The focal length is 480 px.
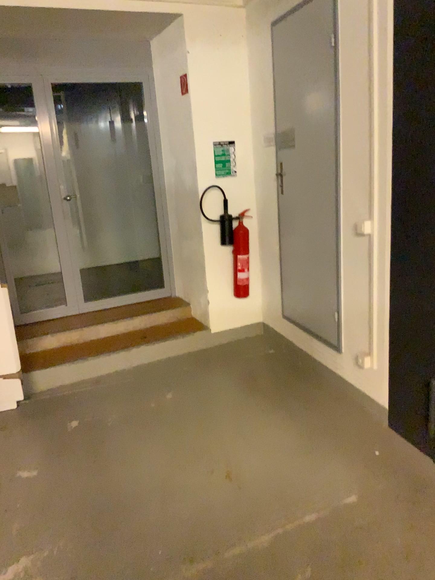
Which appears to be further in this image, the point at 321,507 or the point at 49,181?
the point at 49,181

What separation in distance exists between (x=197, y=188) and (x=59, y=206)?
4.03 feet

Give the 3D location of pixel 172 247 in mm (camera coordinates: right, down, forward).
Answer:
(-415, -343, 4539)

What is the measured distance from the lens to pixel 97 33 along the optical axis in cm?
376

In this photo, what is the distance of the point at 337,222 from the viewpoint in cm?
290

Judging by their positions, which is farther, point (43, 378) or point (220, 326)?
point (220, 326)

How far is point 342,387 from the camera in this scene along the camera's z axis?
3277 mm

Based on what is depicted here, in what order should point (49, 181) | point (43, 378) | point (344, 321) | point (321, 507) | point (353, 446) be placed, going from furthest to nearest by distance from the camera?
point (49, 181) → point (43, 378) → point (344, 321) → point (353, 446) → point (321, 507)

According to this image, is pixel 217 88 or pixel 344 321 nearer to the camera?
pixel 344 321

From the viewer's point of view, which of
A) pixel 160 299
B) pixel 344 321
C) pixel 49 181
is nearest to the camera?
pixel 344 321

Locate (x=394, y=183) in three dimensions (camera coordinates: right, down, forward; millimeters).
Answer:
(879, -495, 2398)

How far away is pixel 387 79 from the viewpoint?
234cm

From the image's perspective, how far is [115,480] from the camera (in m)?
2.51

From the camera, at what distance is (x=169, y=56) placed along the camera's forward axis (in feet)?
13.3

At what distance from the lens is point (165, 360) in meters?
3.99

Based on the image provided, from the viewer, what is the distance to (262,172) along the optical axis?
154 inches

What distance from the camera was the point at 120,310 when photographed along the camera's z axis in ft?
14.7

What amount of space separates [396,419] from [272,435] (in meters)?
0.70

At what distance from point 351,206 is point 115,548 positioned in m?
2.10

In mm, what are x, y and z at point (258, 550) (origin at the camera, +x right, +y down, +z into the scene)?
(172, 1099, 1996)

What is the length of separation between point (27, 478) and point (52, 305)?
221cm

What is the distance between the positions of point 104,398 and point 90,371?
36cm

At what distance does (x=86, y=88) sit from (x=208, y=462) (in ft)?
10.5
